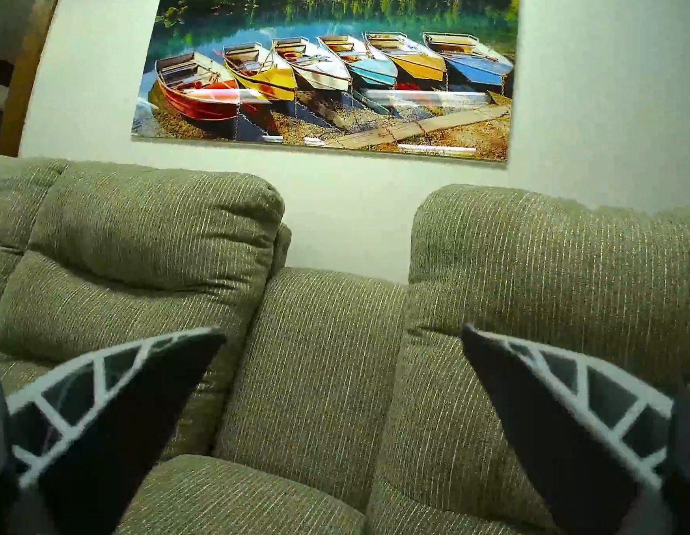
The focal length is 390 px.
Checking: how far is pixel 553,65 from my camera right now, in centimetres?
87.0 cm
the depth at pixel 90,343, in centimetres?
67.1 cm
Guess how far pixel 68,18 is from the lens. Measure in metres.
1.343 m
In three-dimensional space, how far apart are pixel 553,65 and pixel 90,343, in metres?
1.204 m
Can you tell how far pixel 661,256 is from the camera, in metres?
0.425 m
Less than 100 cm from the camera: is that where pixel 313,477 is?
Yes
